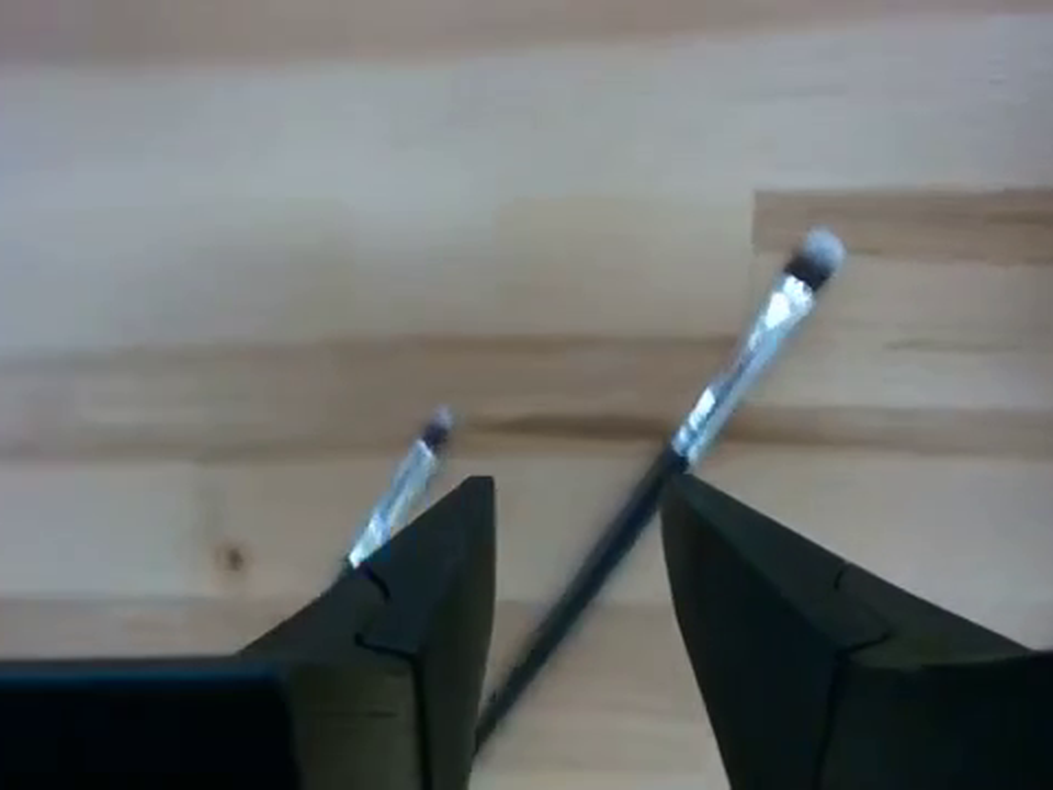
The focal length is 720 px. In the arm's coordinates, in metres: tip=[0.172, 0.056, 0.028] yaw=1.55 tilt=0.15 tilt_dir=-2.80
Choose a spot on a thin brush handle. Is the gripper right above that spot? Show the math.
Thin brush handle: at (621, 536)
Where the gripper would land: (587, 433)
Offset right in the picture ≈ 0.008 m
Offset up in the picture ≈ -0.024 m
Picture right, in the arm's axes = (cos(yaw), sin(yaw)) = (cos(1.55), sin(1.55)) = (0.021, 1.000)
Picture up, in the arm's axes = (-sin(yaw), cos(yaw)) = (-1.000, 0.021)
Move = offset right × picture right + offset up × picture up = 0.008 × (0.021, 1.000) + (-0.024) × (-1.000, 0.021) = (0.024, 0.007) m
New position = tip + move = (0.172, 0.056) + (0.024, 0.007) = (0.196, 0.063) m
Length of the move = √(0.024² + 0.007²) = 0.025 m
Lined up (within 0.02 m)? 0.025 ≥ 0.02, so no
